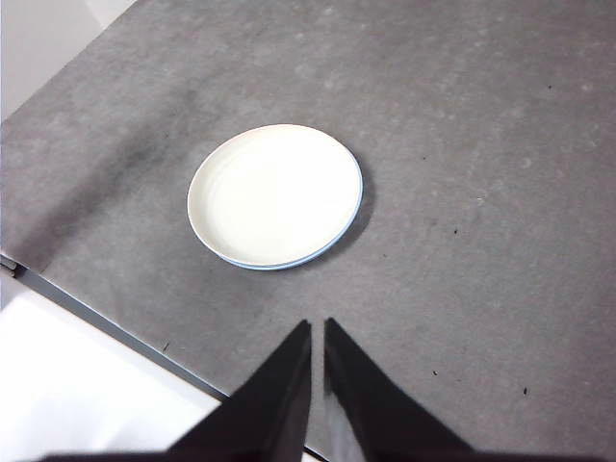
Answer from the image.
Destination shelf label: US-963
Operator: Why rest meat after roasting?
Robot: To keep it juicy
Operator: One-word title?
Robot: Plate
Operator: From where this photo was taken, how far away is the surface at (320,355), in cm?
Robot: 42.0 centimetres
Operator: I'd like the distance from the camera to the dark grey desk at (480,145). Use cm.
Robot: 51.1 centimetres
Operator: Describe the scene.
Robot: A round, cream-coloured plate with a blue edge sits empty on a dark grey, slightly marked surface. Dark gripper fingers reach in from the bottom of the view, and white areas show past the surface's edges on the left.
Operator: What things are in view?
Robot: A cream plate with a blue rim edge, a dark grey surface, white areas beside it, and dark gripper fingers at the bottom.
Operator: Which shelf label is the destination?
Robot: The destination shelf label is US-963.
